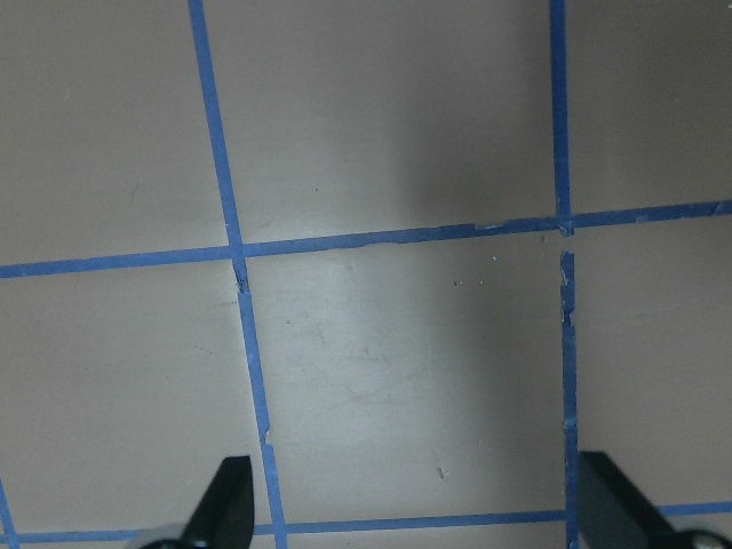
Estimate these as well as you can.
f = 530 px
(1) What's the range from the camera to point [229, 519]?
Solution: 12.3cm
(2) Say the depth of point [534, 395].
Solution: 40.7cm
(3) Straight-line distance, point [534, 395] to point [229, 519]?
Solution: 32.7cm
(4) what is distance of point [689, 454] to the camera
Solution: 41.2cm
